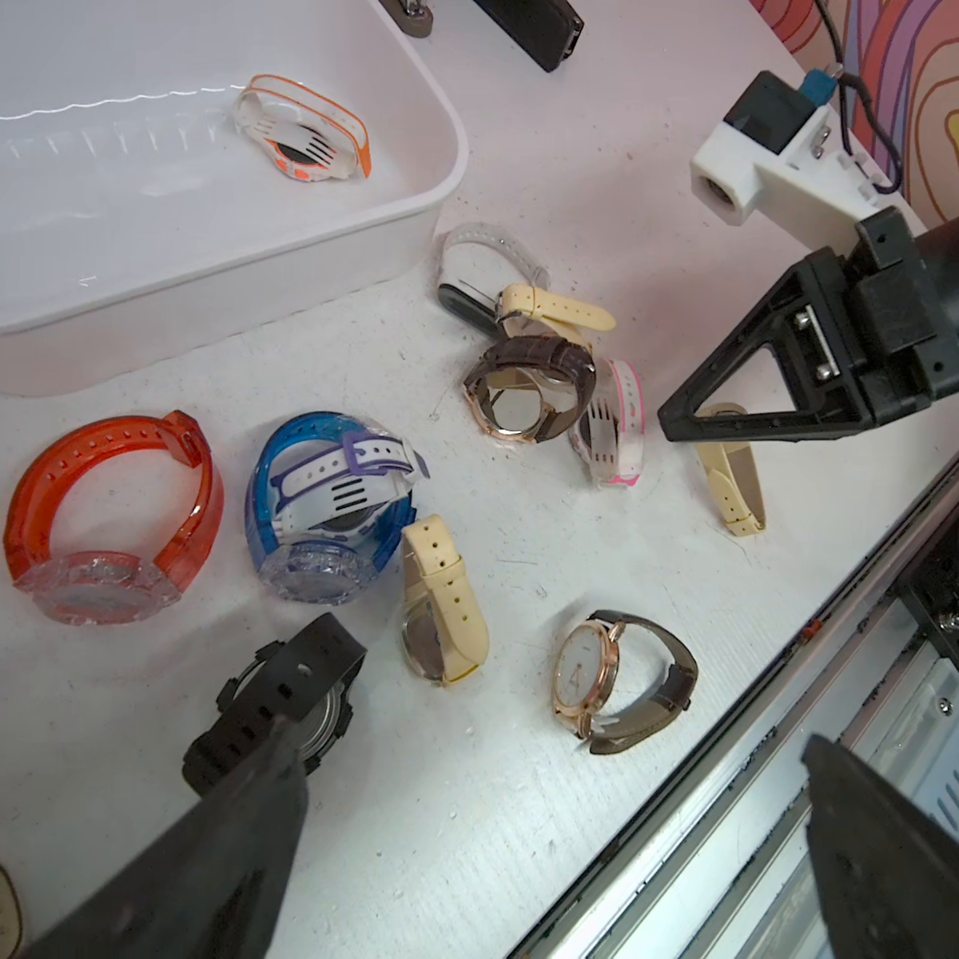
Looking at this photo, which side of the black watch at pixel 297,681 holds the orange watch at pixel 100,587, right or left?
left

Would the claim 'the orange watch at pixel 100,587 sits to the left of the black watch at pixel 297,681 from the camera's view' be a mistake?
no

